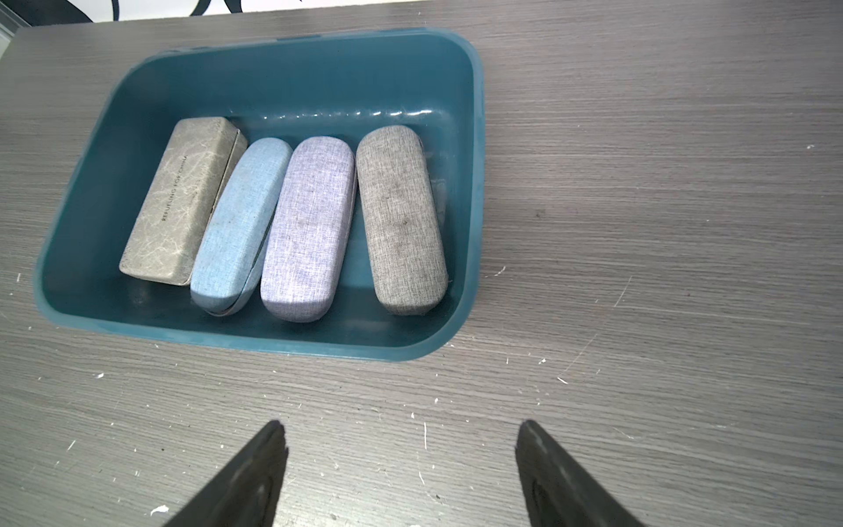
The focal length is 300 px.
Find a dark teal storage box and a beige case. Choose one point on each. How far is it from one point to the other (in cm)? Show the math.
Dark teal storage box: pixel (347, 84), depth: about 28.2 cm
Beige case: pixel (206, 147), depth: about 27.4 cm
Difference across the image: about 14.1 cm
Depth difference = 28.2 - 27.4 = 0.8 cm
Total distance = sqrt(difference across the image^2 + depth difference^2) = sqrt(14.1^2 + 0.8^2) = 14.1 cm
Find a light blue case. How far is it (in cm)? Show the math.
Position in the image: (232, 249)
Edges: (216, 315), (260, 139)
Size in pixels = sqrt((260 - 216)^2 + (315 - 139)^2) = 181 px
Actual size: about 14.8 cm
Depth = focal length * actual size / size in pixels = 300 * 14.8 / 181 = 24.5 cm
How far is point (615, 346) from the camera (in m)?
0.22
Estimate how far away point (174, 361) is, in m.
0.28
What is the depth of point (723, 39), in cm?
27.3
